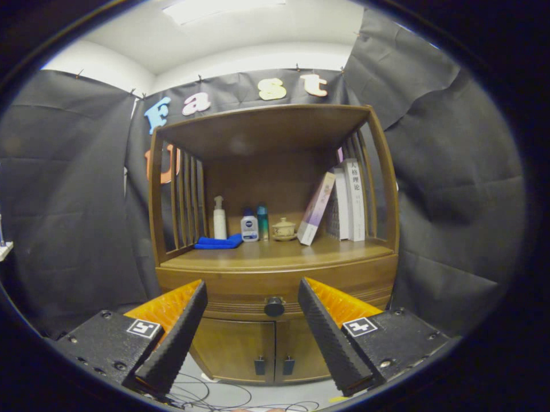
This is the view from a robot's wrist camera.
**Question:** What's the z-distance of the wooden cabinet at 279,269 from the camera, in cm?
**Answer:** About 34.4 centimeters.

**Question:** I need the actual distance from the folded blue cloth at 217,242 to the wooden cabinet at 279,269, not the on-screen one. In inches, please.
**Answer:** Close to 10.8 inches.

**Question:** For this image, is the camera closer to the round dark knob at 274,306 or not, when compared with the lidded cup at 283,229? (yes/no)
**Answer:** Yes

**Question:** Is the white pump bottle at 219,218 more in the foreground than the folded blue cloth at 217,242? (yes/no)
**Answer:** No

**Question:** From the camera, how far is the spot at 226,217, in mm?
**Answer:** That's 700 millimeters.

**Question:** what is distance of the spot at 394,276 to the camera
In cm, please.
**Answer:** It's about 32.1 centimeters away.

